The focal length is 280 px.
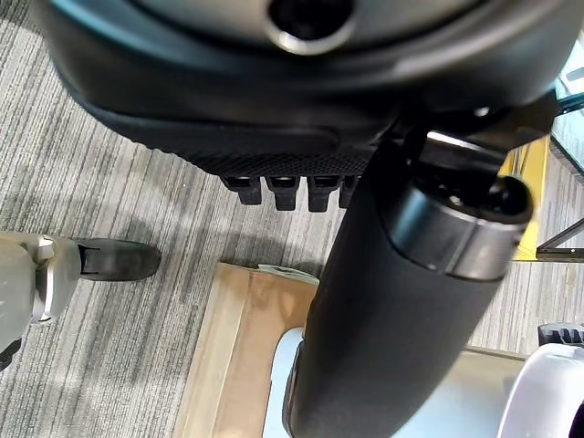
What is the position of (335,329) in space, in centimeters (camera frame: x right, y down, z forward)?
(0.9, 3.1, 8.4)

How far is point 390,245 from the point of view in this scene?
0.07 m

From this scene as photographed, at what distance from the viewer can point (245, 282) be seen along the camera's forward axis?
0.38m

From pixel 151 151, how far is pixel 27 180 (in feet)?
0.58

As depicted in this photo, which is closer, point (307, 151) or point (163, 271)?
point (307, 151)

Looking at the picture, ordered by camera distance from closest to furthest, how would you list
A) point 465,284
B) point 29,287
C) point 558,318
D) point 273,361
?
point 465,284 < point 29,287 < point 273,361 < point 558,318

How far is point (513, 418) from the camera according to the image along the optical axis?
0.15 m

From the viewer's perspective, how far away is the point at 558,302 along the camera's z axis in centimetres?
126.6

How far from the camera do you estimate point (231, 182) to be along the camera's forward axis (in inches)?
4.83

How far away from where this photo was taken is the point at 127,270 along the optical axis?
448 mm

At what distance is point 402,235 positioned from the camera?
0.06 metres

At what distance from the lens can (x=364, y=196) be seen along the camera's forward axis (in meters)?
0.07

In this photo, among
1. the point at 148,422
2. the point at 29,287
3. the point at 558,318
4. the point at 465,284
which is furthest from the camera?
the point at 558,318

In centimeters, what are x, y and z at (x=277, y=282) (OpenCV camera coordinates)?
(-4.1, 7.5, 38.7)

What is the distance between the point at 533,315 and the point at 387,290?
145.3 cm

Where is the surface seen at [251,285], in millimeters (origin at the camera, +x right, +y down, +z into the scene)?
(-74, 75, 371)

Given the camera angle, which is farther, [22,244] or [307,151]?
[22,244]

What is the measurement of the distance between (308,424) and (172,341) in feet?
1.55

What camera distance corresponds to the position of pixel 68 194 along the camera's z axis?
432 mm

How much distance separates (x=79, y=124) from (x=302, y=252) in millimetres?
446

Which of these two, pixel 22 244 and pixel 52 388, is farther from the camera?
pixel 52 388

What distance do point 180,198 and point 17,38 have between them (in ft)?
1.08

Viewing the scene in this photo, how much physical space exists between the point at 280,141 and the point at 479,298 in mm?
62
